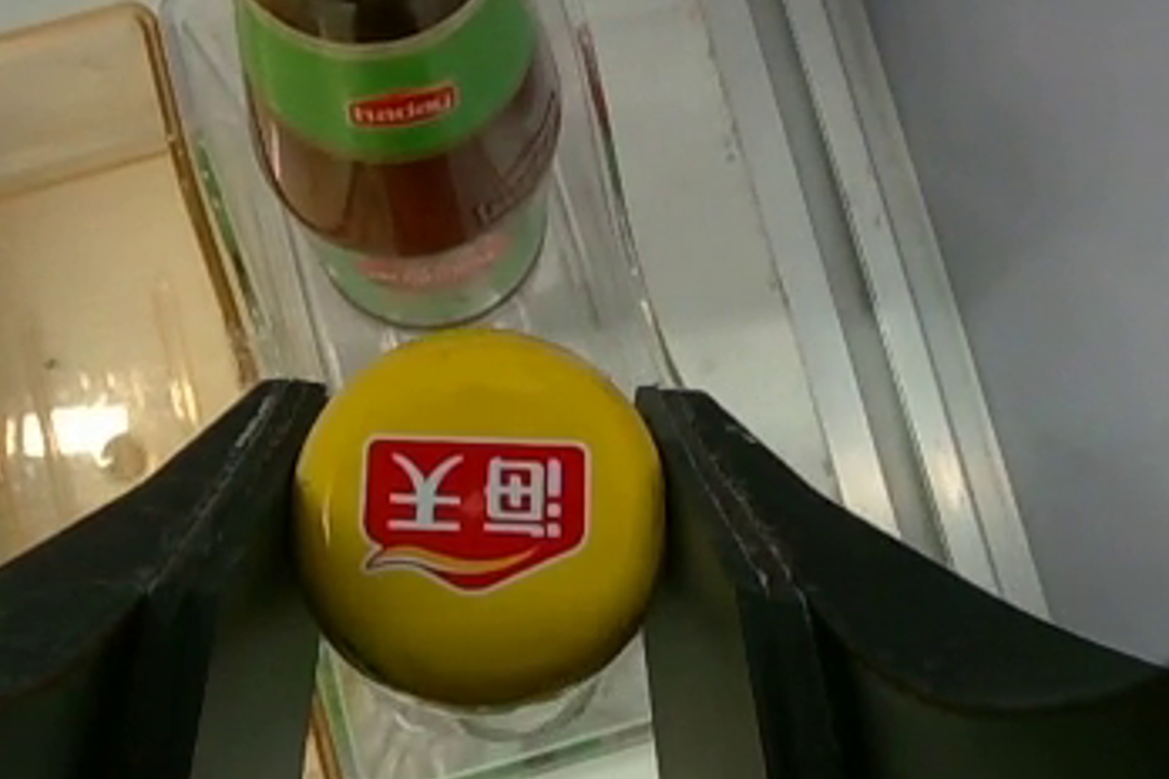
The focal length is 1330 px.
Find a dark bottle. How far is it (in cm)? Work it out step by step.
Position in the image: (525, 606)
Opposite edges: (480, 330), (480, 713)
Apparent size = 713 - 330 = 383 px
Actual size ≈ 3.3 cm
Distance from the camera = focal length * actual size / apparent size = 1330 * 3.3 / 383 = 11.5 cm
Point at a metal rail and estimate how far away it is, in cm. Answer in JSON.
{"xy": [760, 1], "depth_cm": 34.8}
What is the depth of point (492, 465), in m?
0.113
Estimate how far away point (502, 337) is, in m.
0.123
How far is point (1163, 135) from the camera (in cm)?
24.4
